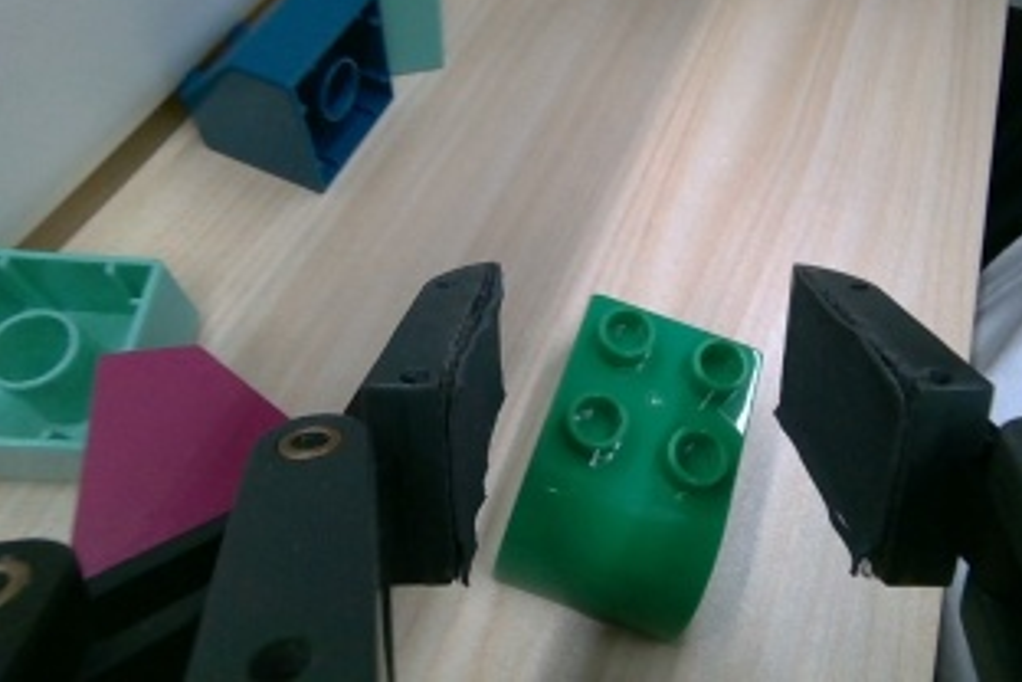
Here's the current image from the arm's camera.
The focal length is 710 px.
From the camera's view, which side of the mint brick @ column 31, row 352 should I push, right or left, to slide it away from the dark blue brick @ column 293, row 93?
right
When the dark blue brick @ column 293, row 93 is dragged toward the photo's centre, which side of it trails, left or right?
left
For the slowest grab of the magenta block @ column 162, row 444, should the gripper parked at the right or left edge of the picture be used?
right
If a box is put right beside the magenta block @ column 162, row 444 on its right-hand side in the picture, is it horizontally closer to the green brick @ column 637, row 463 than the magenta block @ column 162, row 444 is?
yes
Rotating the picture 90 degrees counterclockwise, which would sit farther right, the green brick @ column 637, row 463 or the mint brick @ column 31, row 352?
the green brick
